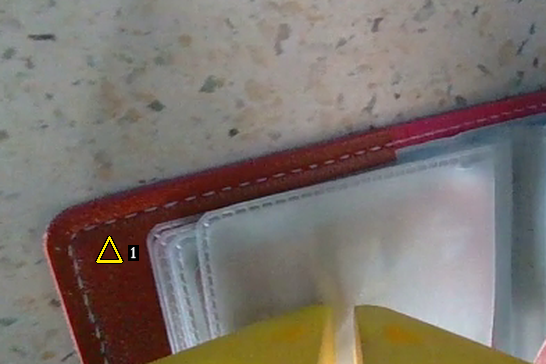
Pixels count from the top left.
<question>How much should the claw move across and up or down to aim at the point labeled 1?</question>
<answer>left: 35 mm, then up: 20 mm</answer>
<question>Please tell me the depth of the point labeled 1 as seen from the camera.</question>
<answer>81 mm</answer>
